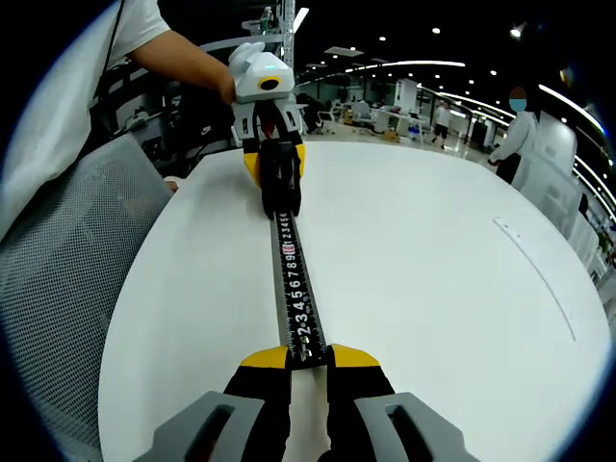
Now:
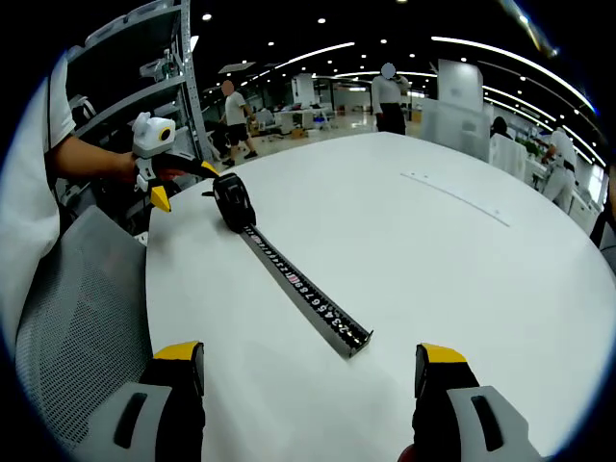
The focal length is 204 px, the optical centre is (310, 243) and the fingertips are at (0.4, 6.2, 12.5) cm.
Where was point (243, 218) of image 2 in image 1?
[281, 198]
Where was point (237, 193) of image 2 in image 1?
[282, 166]
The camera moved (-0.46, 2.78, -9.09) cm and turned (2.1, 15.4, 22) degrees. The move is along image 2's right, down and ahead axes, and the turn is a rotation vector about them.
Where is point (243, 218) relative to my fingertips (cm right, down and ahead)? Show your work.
Same point in image 1: (281, 198)
Lens distortion: too large to triangulate
Depth by eye ≈ 31.1 cm
Right of the camera ≈ -10.7 cm
Down from the camera ≈ -4.0 cm
From the fingertips = (right, down, depth) − fingertips = (-10.7, -4.0, 31.1) − (0.4, 6.2, 12.5) = (-11.1, -10.2, 18.6) cm
Between the fingers? no
